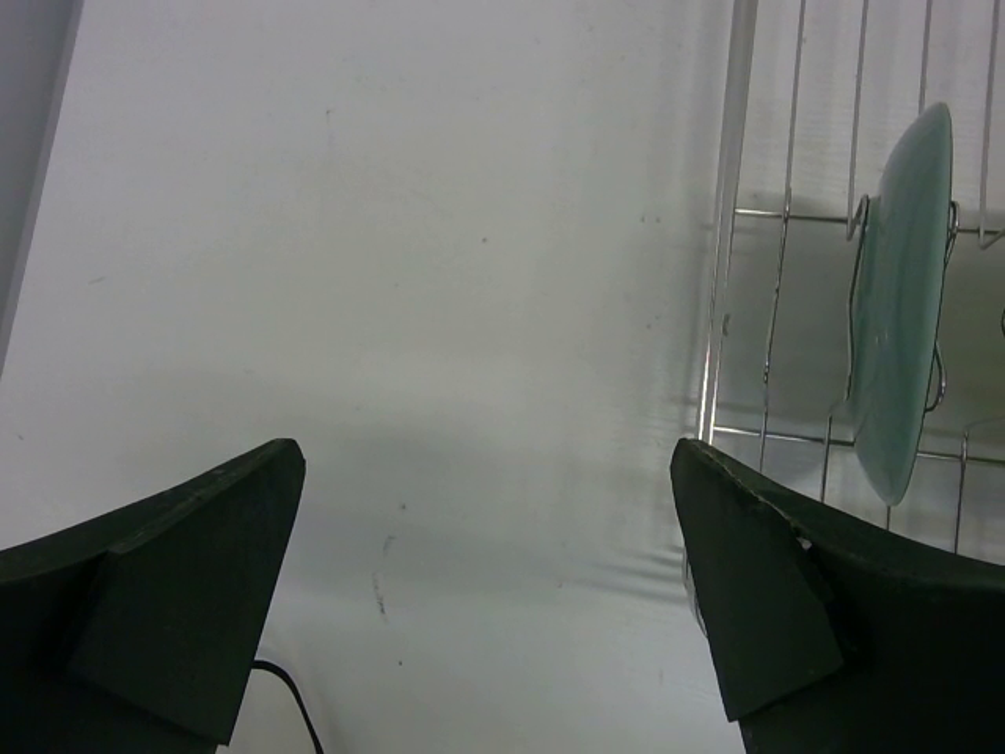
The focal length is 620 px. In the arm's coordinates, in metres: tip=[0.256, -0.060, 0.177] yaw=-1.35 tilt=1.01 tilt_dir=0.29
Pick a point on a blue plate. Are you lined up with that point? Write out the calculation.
Blue plate: pixel (902, 274)
Where the gripper would land if lowered straight down: (536, 457)
Gap right in the picture: about 0.123 m
Gap up in the picture: about 0.053 m
Picture right, in the arm's axes = (cos(yaw), sin(yaw)) = (cos(-1.35), sin(-1.35)) = (0.219, -0.976)
Picture up, in the arm's axes = (-sin(yaw), cos(yaw)) = (0.976, 0.219)
Move = gap right * picture right + gap up * picture up = 0.123 * (0.219, -0.976) + 0.053 * (0.976, 0.219) = (0.079, -0.108) m
New position = tip + move = (0.256, -0.060) + (0.079, -0.108) = (0.335, -0.168) m
Distance to move = sqrt(0.079^2 + (-0.108)^2) = 0.134 m
Lined up (within 0.02 m)? 0.134 >= 0.02, so no
